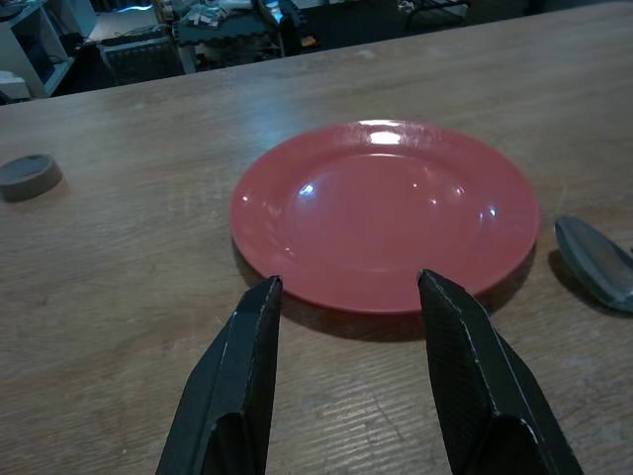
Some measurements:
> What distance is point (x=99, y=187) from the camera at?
roughly 35.6 centimeters
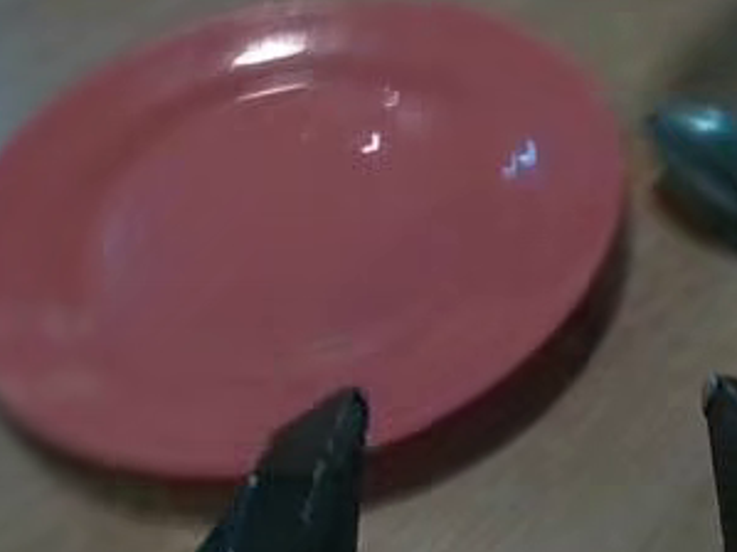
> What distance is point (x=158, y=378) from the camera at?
roughly 28.8 centimeters
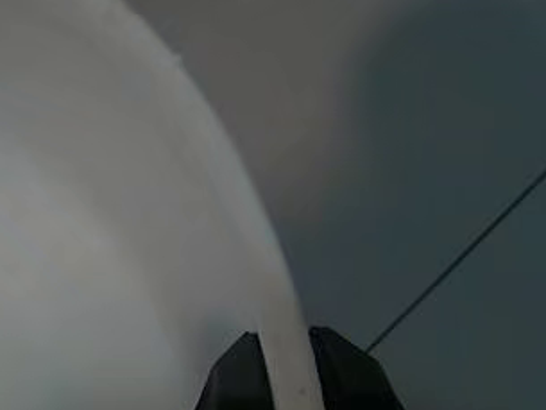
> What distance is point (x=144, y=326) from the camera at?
roughly 11.7 centimeters
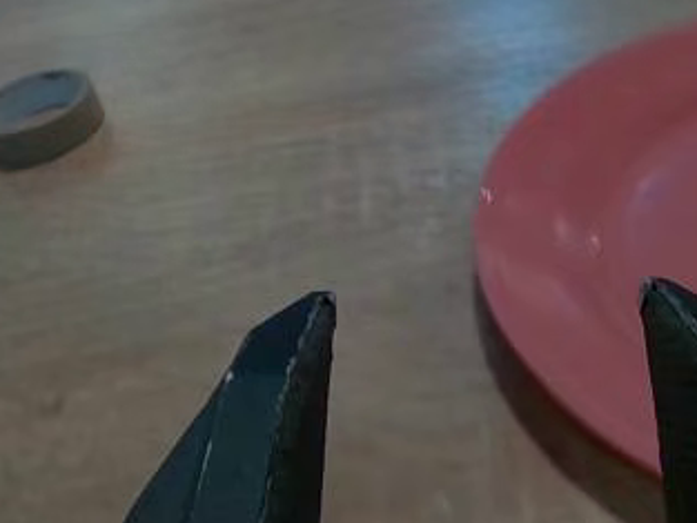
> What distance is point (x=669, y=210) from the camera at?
roughly 26.6 centimeters
